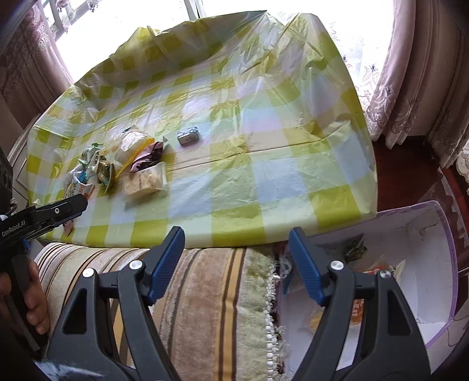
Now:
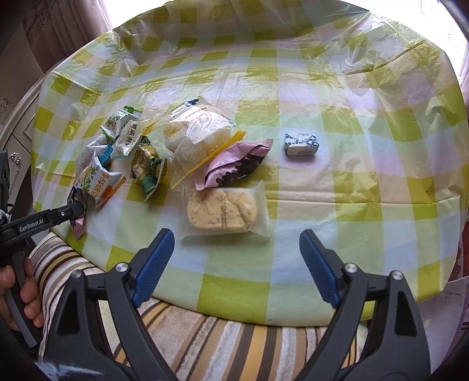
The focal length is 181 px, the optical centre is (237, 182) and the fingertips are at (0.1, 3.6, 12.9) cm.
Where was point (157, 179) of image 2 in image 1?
[109, 176]
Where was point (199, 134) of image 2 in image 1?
[127, 145]
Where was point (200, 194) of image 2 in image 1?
[130, 177]
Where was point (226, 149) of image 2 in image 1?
[143, 150]
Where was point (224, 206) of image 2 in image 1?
[140, 179]
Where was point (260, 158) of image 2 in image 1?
[160, 149]
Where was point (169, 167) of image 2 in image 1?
[116, 169]
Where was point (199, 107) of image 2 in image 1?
[129, 131]
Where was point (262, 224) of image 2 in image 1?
[160, 183]
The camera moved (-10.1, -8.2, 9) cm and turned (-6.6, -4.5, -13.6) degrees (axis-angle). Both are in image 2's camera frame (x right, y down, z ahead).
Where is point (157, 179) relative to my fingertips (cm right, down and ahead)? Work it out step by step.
Same point in image 1: (109, 176)
Lens distortion: too large to triangulate
Estimated depth: about 16.9 cm
Right of the camera: about -7.9 cm
Down from the camera: about -0.4 cm
Offset = (right, down, depth) - fingertips = (-7.9, -0.4, 16.9) - (0.1, 3.6, 12.9) = (-8.0, -4.0, 4.0) cm
If I closed now, would that point be between the fingertips? no
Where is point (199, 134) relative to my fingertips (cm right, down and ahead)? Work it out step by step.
Same point in image 1: (127, 145)
Lens distortion: too large to triangulate
Estimated depth: about 16.2 cm
Right of the camera: about -3.5 cm
Down from the camera: about -4.5 cm
Offset = (right, down, depth) - fingertips = (-3.5, -4.5, 16.2) - (0.1, 3.6, 12.9) = (-3.6, -8.1, 3.3) cm
If I closed now, would that point be between the fingertips? no
